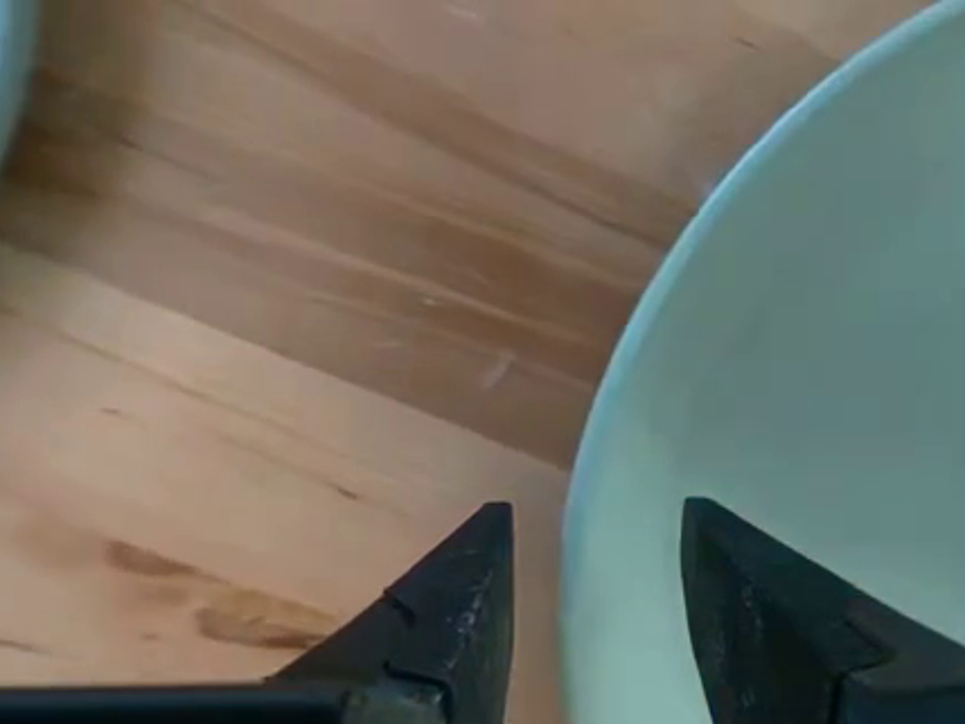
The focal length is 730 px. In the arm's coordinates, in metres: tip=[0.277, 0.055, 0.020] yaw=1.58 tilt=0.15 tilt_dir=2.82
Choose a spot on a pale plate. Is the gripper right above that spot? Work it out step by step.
Pale plate: at (927, 364)
Going straight down, the gripper lands at: (585, 492)
Error right in the picture ≈ 0.067 m
Error up in the picture ≈ 0.020 m
Picture right, in the arm's axes = (cos(yaw), sin(yaw)) = (cos(1.58), sin(1.58)) = (-0.009, 1.000)
Picture up, in the arm's axes = (-sin(yaw), cos(yaw)) = (-1.000, -0.009)
Move = error right × picture right + error up × picture up = 0.067 × (-0.009, 1.000) + 0.020 × (-1.000, -0.009) = (-0.021, 0.067) m
New position = tip + move = (0.277, 0.055) + (-0.021, 0.067) = (0.256, 0.122) m
Distance to move = √((-0.021)² + 0.067²) = 0.070 m
Lined up (within 0.02 m)? 0.070 ≥ 0.02, so no
